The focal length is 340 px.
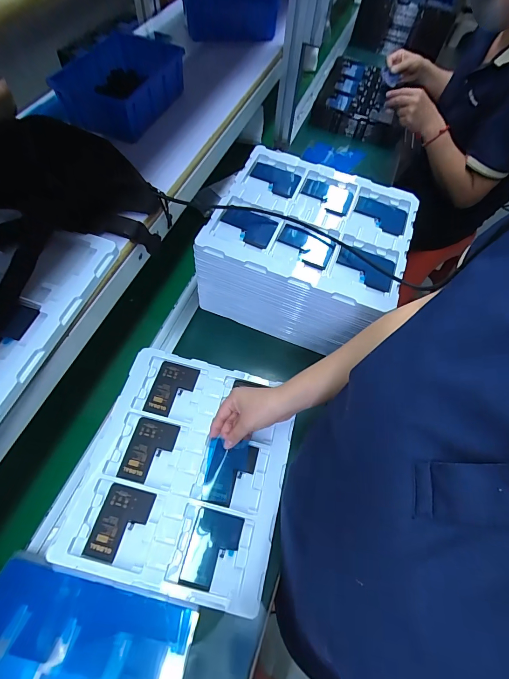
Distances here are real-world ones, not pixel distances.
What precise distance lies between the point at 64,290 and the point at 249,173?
39.4 cm

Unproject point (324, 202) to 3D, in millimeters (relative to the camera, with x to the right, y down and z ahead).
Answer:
(123, -240, 596)

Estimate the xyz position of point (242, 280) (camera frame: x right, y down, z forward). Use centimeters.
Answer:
(-2.0, -9.6, 55.8)

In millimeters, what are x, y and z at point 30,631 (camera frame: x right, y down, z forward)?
(-256, 334, 391)

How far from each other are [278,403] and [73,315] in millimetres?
270

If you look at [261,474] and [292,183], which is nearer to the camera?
[261,474]

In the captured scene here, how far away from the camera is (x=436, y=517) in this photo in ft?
0.547

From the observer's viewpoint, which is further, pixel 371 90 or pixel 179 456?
pixel 371 90

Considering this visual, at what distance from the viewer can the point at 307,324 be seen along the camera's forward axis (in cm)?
58.7

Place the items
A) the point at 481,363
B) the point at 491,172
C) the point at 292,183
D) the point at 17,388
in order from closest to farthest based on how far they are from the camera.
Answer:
the point at 481,363 < the point at 17,388 < the point at 292,183 < the point at 491,172

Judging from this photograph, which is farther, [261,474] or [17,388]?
[261,474]

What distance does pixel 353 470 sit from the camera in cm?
23.0

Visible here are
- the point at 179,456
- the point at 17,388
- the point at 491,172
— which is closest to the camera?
the point at 17,388

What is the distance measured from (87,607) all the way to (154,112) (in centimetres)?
71.4

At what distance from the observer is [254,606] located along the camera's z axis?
43.1cm

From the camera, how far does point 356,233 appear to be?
561 millimetres

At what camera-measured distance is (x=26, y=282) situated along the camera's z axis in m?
0.389

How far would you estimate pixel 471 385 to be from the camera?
0.182 meters

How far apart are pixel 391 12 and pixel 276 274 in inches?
54.81

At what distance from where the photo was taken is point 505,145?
2.735ft

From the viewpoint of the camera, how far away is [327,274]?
52.0cm

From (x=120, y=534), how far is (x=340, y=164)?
97.2cm

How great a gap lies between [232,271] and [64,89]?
1.189ft
